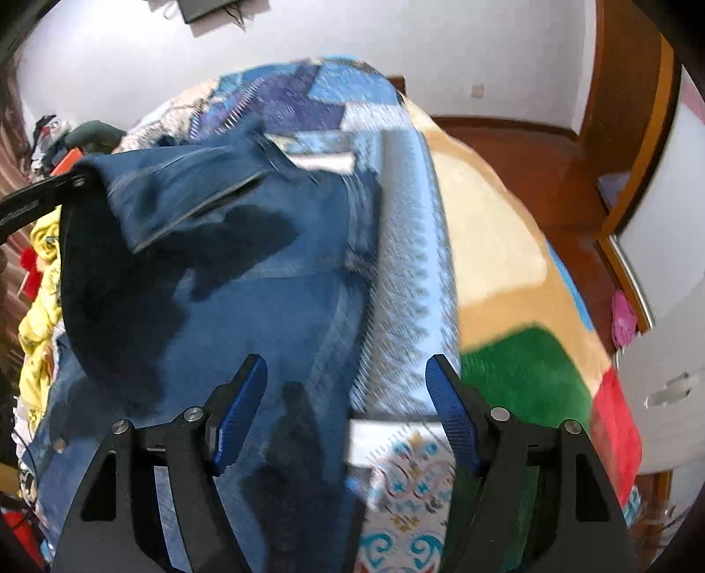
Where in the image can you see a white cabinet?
(661,388)

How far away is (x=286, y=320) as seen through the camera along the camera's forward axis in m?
0.18

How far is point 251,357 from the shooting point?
0.10 m

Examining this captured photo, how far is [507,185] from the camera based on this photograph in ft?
3.40

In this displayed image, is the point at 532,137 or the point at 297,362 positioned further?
the point at 532,137

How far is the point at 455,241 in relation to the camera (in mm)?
192

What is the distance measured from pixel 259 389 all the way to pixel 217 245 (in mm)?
160

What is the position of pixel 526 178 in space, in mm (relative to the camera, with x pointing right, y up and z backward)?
(926, 574, -1051)

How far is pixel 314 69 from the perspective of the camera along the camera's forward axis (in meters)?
0.49

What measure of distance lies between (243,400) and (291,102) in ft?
1.83

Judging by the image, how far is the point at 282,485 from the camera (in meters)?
0.11

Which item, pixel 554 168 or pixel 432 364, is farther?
pixel 554 168

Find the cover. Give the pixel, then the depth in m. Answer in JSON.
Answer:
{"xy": [410, 282], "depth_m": 0.181}

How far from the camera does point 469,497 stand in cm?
10.0

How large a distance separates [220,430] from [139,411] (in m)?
0.14

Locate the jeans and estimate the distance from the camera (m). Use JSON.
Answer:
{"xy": [273, 317], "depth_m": 0.181}

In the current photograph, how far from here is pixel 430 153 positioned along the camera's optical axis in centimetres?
26.9

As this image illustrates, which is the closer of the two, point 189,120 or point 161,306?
point 161,306

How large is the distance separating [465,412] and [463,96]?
1768mm

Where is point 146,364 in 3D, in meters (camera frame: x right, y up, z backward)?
(-0.149, -0.055, -0.162)
